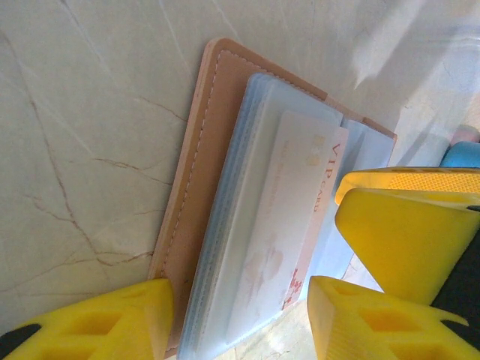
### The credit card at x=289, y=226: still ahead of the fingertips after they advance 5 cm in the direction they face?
Nope

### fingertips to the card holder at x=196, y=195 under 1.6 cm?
Nope

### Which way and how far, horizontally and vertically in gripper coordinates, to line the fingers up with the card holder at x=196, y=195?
1.2 cm left; 3.0 cm up

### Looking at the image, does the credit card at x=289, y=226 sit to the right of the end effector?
Yep

